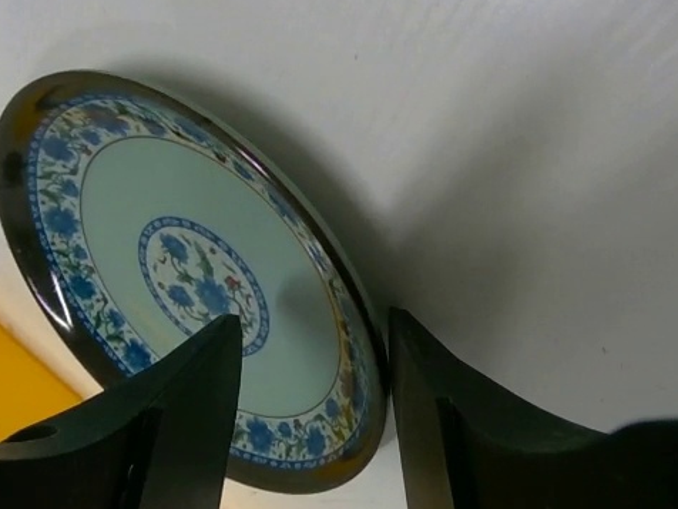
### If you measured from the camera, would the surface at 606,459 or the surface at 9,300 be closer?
The surface at 606,459

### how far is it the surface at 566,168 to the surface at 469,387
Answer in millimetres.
49 mm

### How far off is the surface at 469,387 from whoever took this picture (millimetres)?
92 mm

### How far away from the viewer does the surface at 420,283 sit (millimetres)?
145 mm

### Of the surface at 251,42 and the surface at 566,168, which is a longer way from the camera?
The surface at 251,42

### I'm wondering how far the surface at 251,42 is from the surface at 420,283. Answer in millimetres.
72 mm

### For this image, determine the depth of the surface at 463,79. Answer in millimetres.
112 mm

